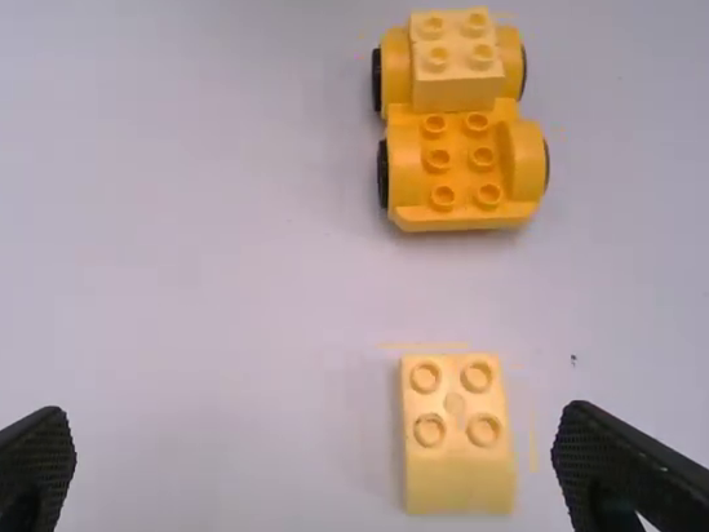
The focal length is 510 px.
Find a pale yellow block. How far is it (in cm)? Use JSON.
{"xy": [459, 71], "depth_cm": 18.6}
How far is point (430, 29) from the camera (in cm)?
19.3
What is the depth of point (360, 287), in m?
0.196
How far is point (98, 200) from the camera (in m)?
0.224
